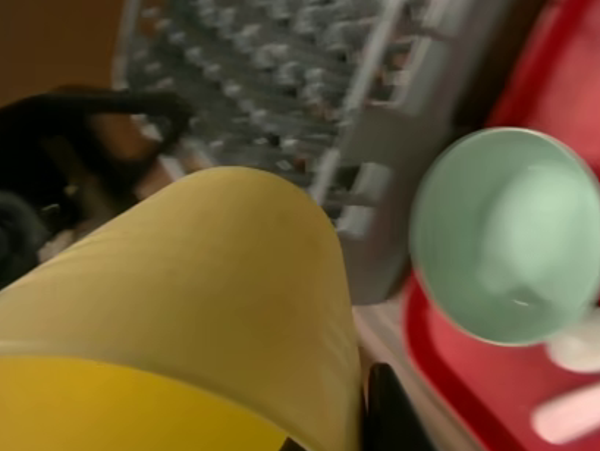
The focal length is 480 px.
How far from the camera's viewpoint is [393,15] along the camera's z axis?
0.811 ft

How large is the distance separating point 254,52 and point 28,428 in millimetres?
457

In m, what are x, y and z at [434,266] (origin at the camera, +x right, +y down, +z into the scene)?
(0.086, 0.026, 0.297)

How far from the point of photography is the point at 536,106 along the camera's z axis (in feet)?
0.909

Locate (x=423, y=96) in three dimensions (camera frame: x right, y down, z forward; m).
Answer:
(0.077, -0.080, 0.287)

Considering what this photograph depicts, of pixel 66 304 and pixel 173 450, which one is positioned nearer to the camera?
pixel 66 304

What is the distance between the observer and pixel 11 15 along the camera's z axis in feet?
2.220

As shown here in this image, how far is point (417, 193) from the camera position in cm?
33.2

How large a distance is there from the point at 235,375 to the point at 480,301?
260 mm

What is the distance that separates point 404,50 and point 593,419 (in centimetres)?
23.1

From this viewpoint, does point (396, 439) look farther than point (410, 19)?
No

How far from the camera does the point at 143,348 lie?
0.062 metres

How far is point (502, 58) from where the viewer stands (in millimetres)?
289

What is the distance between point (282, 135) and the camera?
475 mm

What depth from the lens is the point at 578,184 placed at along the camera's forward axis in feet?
0.829

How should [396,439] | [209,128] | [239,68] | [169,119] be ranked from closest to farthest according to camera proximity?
[396,439]
[169,119]
[239,68]
[209,128]

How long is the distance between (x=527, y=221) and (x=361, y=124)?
119mm

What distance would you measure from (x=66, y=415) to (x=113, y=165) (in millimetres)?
165

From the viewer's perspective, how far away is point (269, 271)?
0.287ft

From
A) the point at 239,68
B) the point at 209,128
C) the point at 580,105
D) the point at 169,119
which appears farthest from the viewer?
the point at 209,128

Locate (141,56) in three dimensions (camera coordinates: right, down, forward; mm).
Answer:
(-195, -211, 612)

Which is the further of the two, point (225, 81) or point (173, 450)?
point (225, 81)

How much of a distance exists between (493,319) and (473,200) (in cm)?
7.6
